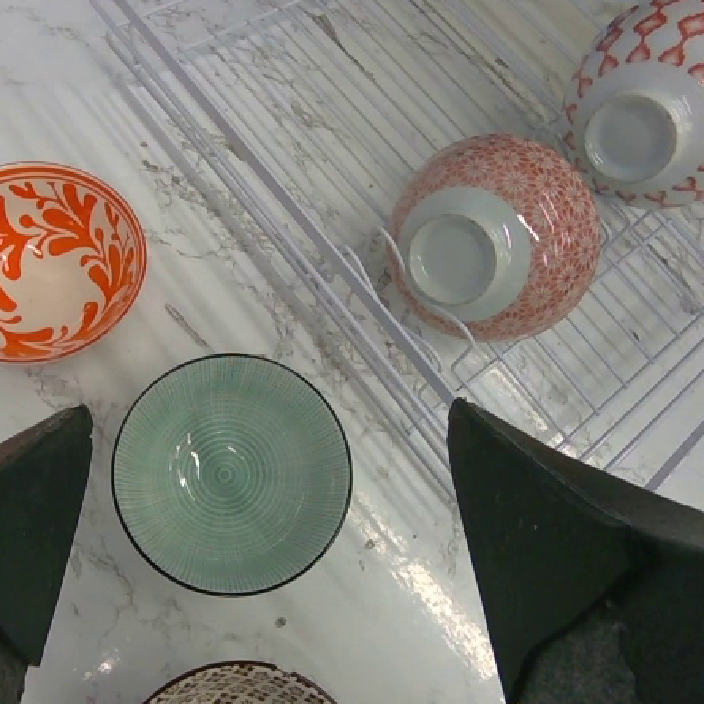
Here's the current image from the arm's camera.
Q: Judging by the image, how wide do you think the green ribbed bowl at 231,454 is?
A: 111 millimetres.
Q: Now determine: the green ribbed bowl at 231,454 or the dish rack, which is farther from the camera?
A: The dish rack.
